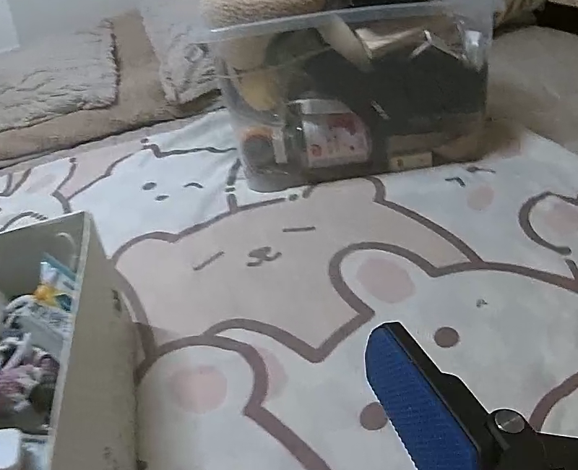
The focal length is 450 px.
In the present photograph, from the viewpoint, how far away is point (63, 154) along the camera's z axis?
27.33 inches

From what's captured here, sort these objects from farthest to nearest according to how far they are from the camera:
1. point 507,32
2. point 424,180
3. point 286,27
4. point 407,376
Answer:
point 507,32 → point 424,180 → point 286,27 → point 407,376

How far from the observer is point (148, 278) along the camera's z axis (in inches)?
16.77

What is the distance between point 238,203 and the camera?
20.80 inches

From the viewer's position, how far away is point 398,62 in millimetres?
472

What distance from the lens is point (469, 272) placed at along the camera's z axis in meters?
0.368

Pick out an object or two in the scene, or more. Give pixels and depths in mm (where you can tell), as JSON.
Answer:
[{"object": "white box", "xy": [97, 395], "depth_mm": 211}, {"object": "clear plastic bin", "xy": [357, 91]}]

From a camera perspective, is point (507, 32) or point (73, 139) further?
point (507, 32)

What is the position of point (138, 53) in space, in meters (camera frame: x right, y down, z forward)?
(-0.345, -0.433, 0.952)

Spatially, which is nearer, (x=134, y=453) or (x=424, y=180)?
(x=134, y=453)

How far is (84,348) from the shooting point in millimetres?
210

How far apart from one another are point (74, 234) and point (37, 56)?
794mm

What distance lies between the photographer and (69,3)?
1003 millimetres

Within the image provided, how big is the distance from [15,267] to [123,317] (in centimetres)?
10.0

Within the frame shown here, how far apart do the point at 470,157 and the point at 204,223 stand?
346mm

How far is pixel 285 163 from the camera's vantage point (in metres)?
0.538

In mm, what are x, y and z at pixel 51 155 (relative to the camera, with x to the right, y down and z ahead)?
(-410, -138, 688)

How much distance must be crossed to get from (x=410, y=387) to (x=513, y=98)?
709mm
